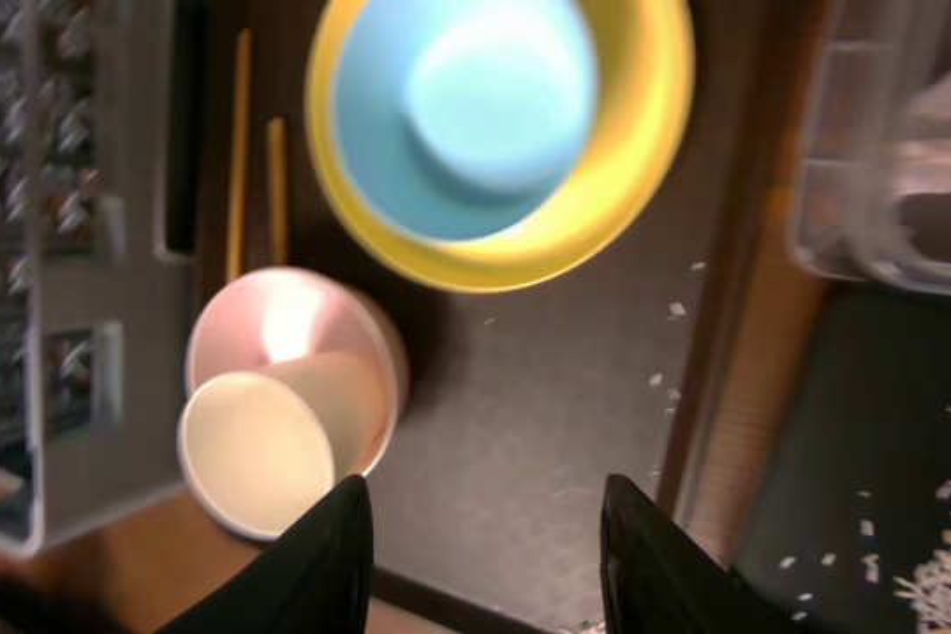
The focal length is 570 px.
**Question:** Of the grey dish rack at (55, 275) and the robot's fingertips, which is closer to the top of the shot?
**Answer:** The grey dish rack at (55, 275).

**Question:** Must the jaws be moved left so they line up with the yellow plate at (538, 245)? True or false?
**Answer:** False.

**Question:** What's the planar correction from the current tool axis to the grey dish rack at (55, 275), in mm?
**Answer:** 214 millimeters left, 29 millimeters down.

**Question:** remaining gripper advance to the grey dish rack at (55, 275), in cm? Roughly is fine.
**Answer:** 19 centimeters.

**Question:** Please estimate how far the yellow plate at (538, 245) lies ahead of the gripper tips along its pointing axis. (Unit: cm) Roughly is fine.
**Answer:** 19 centimeters.

